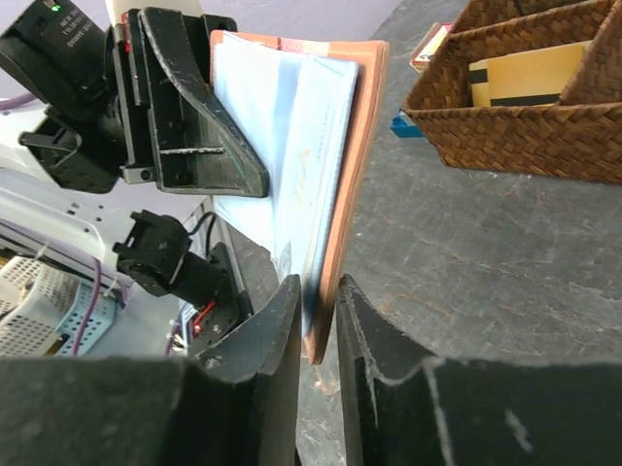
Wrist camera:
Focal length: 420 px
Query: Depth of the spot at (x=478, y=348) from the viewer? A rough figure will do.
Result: 29 cm.
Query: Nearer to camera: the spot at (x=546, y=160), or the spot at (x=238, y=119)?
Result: The spot at (x=238, y=119).
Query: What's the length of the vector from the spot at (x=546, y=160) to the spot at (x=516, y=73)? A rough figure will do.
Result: 10 cm.
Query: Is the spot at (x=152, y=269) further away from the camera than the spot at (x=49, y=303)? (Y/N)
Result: N.
